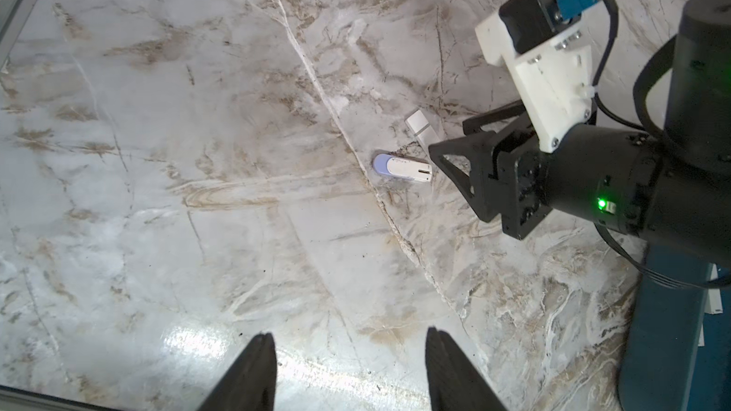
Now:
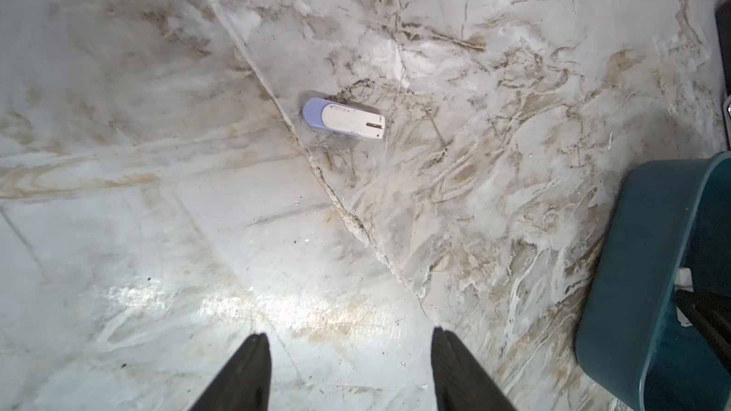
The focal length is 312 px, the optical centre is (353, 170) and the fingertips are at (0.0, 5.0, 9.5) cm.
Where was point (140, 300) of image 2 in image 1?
[257, 285]
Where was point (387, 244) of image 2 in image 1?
[434, 267]
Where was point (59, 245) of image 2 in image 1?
[215, 240]
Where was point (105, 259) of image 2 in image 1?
[239, 253]
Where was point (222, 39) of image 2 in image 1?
[324, 113]
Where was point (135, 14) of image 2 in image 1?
[276, 99]
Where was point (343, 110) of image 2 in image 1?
[401, 162]
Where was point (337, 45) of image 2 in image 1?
[397, 118]
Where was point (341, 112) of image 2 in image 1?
[399, 163]
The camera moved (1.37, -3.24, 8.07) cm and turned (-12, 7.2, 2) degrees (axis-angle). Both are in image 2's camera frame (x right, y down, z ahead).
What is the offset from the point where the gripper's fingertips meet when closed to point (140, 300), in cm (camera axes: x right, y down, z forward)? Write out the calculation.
In image 1: (257, 285)
Lens distortion: small
With the camera's turn undone = (257, 285) rotated by (12, -7.2, -2) degrees = (222, 222)
Parallax in x = 222 - 140 = 82 px
Pixels from centre = 222 - 353 = -131 px
Depth = (focal length · move right - pixels from centre · move ahead) / parallax = (312 · 1.37 - (-131) · 8.07) / 82 = (427.44 - (-1057.17)) / 82 = 1484.61 / 82 = 18.1 cm
Right of the camera ≈ -12.3 cm
Down from the camera ≈ 7.0 cm
Offset = (right, down, depth) - fingertips = (-12.3, 7.0, 18.1) - (0.0, 5.0, 9.5) = (-12.3, 2.0, 8.6) cm
Between the fingers? no
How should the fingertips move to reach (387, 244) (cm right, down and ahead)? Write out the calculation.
In image 1: (434, 267)
Lens distortion: small
With the camera's turn undone = (434, 267) rotated by (12, -7.2, -2) degrees = (393, 195)
Parallax in y = 195 - 244 = -49 px
Pixels from centre = 195 - 170 = 25 px
Depth = (focal length · move down - pixels from centre · move ahead) / parallax = (312 · (-3.24) - 25 · 8.07) / (-49) = (-1010.88 - 201.75) / (-49) = -1212.63 / (-49) = 24.7 cm
Right of the camera ≈ 2.7 cm
Down from the camera ≈ 5.5 cm
Offset = (right, down, depth) - fingertips = (2.7, 5.5, 24.7) - (0.0, 5.0, 9.5) = (2.7, 0.5, 15.2) cm
Between the fingers? no
